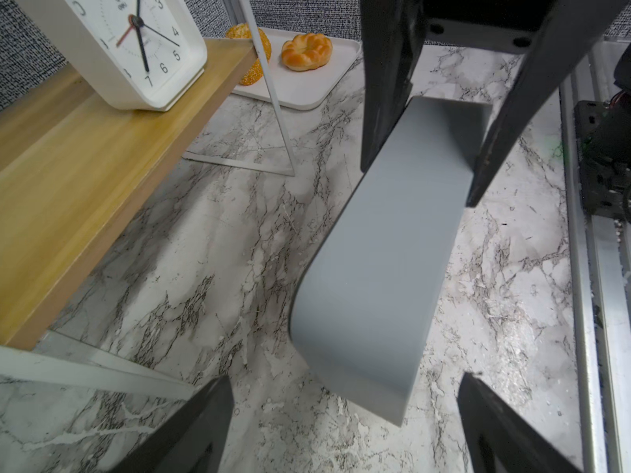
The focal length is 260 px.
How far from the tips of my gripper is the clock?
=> 10 in
